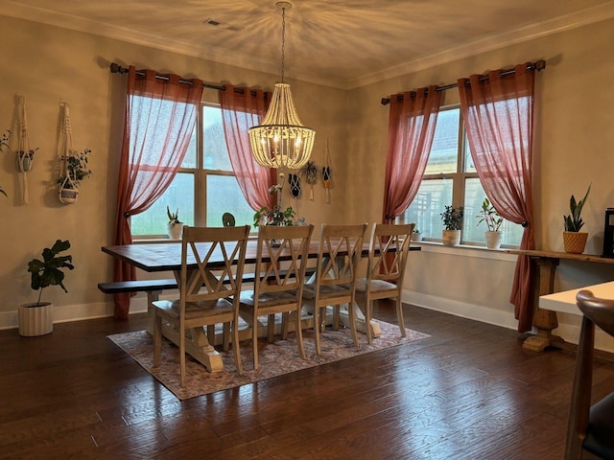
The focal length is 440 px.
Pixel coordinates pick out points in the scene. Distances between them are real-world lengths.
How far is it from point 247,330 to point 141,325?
1.16 meters

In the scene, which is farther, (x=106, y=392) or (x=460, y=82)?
(x=460, y=82)

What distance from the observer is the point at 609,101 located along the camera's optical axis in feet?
11.6

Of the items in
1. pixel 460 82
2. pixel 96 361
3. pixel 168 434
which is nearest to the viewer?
pixel 168 434

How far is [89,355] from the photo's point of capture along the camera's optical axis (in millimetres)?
3238

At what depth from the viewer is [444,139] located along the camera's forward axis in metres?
4.88

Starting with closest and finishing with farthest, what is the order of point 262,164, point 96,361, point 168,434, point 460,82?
point 168,434, point 96,361, point 262,164, point 460,82

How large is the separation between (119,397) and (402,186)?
3665 millimetres

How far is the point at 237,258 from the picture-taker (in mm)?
3023

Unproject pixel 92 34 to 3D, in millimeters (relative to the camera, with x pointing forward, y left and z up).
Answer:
(4152, 2024, 1843)

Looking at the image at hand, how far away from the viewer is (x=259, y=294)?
128 inches

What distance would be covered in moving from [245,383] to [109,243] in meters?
2.34

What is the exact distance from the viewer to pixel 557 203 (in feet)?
12.7

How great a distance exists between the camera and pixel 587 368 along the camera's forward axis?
1.12 metres

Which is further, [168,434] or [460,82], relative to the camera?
[460,82]

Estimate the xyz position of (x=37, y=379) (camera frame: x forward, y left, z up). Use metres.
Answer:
(2.79, 1.70, -0.94)

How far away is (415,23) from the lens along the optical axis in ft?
13.0

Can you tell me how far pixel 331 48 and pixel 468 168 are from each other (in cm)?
193

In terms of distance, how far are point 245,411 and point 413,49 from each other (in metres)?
3.97

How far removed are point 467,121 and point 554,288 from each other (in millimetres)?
1792

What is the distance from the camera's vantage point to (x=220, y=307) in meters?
2.93

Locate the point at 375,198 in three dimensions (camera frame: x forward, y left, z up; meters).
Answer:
(5.61, -0.87, 0.40)

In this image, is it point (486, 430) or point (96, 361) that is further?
point (96, 361)
